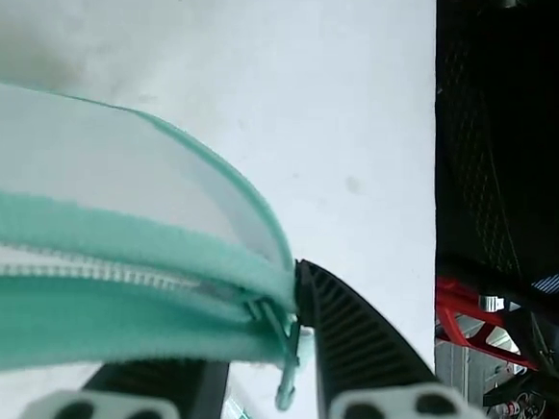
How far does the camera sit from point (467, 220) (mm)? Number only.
661
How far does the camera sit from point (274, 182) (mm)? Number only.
361
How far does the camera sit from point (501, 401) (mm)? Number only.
1777
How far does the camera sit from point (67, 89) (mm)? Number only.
274
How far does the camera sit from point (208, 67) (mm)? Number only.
320
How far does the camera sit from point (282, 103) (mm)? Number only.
356
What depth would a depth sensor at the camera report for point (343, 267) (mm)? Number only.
411
